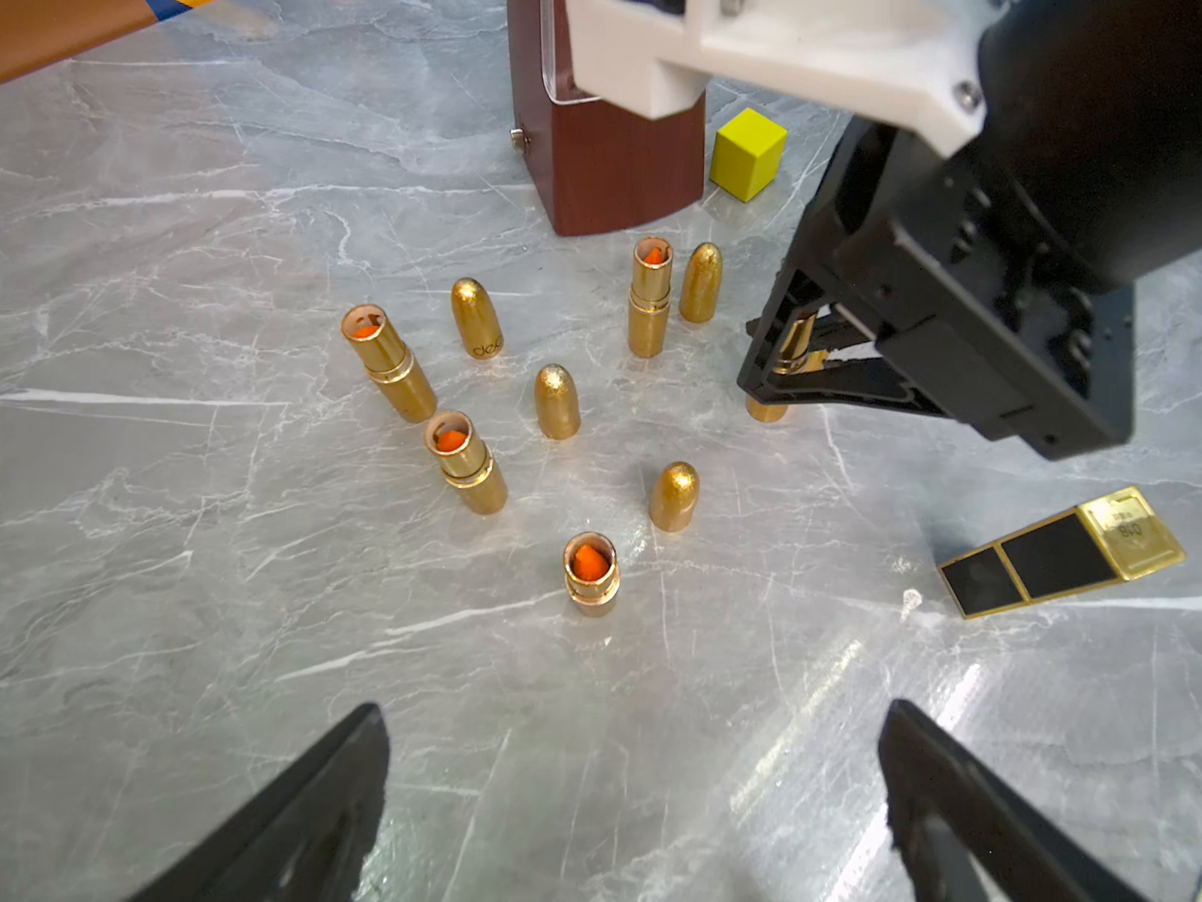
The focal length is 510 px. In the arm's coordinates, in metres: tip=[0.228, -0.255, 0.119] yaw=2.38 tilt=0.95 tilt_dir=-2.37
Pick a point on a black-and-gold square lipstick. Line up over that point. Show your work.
Black-and-gold square lipstick: at (1056, 552)
Going straight down, the gripper lands at: (622, 724)
Gap right in the image ≈ 0.138 m
Gap up in the image ≈ 0.045 m
Image right, in the arm's axes = (cos(yaw), sin(yaw)) = (cos(2.38), sin(2.38)) = (-0.724, 0.690)
Image up, in the arm's axes = (-sin(yaw), cos(yaw)) = (-0.690, -0.724)
Move = gap right × image right + gap up × image up = 0.138 × (-0.724, 0.690) + 0.045 × (-0.690, -0.724) = (-0.131, 0.063) m
New position = tip + move = (0.228, -0.255) + (-0.131, 0.063) = (0.097, -0.192) m
Distance to move = √((-0.131)² + 0.063²) = 0.145 m
Lined up before the move (within 0.02 m)? 0.145 ≥ 0.02, so no
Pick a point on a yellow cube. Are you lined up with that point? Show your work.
Yellow cube: at (747, 152)
Going straight down, the gripper lands at: (622, 724)
Gap right in the image ≈ 0.066 m
Gap up in the image ≈ 0.262 m
Image right, in the arm's axes = (cos(yaw), sin(yaw)) = (cos(2.38), sin(2.38)) = (-0.724, 0.690)
Image up, in the arm's axes = (-sin(yaw), cos(yaw)) = (-0.690, -0.724)
Move = gap right × image right + gap up × image up = 0.066 × (-0.724, 0.690) + 0.262 × (-0.690, -0.724) = (-0.229, -0.144) m
New position = tip + move = (0.228, -0.255) + (-0.229, -0.144) = (-0.001, -0.399) m
Distance to move = √((-0.229)² + (-0.144)²) = 0.271 m
Lined up (within 0.02 m)? 0.271 ≥ 0.02, so no
